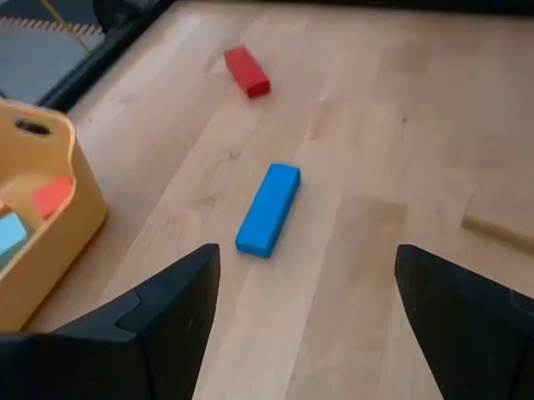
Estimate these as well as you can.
Operator: If we keep only the pixel columns to the left of the blue brick located at (0, 240)'s center, is the red block located at (250, 77)'s center kept?
Robot: no
Operator: Someone named the side of the blue brick located at (0, 240) that the red block located at (250, 77) is on and got it right. Which side did they name, left or right?
Robot: right
Operator: Should the photographer's focus distance for the blue brick located at (0, 240) be set farther or nearer compared with that for the red block located at (250, 77)?
Robot: nearer
Operator: If I tell someone to run a cable straight from the camera to one object, which needs more cable, the red block located at (250, 77) or the blue brick located at (0, 240)?
Robot: the red block
